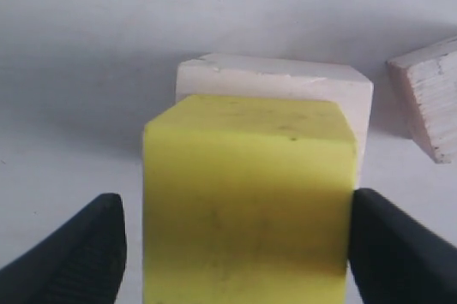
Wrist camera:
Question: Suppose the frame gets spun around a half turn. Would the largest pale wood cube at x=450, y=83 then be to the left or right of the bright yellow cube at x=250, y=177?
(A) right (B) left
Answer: B

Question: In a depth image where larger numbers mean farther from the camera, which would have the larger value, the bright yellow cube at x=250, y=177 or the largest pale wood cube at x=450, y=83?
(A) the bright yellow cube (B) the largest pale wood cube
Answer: B

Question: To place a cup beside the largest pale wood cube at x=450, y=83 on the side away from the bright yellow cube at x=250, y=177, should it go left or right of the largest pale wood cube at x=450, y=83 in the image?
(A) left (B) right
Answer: B

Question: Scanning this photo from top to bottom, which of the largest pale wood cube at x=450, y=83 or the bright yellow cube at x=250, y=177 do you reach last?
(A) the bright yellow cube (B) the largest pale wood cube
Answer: A

